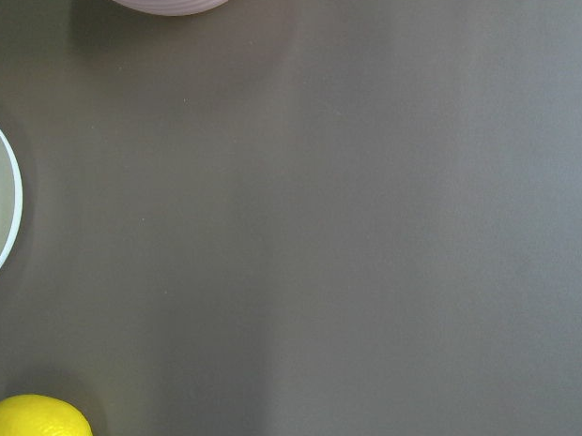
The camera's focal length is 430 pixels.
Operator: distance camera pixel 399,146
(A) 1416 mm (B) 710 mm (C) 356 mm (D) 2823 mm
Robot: C
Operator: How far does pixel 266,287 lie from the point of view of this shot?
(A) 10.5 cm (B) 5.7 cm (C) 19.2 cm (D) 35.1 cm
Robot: D
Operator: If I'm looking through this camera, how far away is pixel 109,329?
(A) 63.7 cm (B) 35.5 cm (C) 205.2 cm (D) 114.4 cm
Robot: B
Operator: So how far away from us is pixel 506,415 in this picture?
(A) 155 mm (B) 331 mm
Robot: B
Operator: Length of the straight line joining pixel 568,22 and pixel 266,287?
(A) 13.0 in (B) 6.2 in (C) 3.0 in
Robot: A
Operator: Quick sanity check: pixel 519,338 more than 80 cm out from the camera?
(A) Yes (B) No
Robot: B
